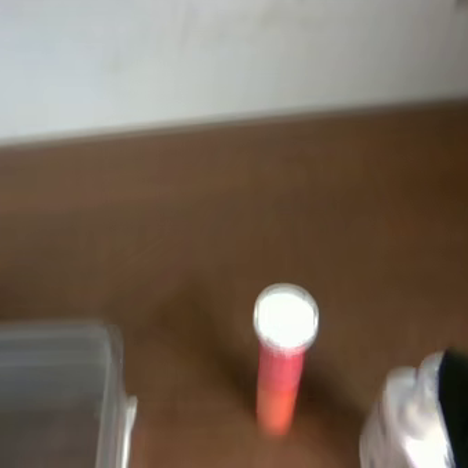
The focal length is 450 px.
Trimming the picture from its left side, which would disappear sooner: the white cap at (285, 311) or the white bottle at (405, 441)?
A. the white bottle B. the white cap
B
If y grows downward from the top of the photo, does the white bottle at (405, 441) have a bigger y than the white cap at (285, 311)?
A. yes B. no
A
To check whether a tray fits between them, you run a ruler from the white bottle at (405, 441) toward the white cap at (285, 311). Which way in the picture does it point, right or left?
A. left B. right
A
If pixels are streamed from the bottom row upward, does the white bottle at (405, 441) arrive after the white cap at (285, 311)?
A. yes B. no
B
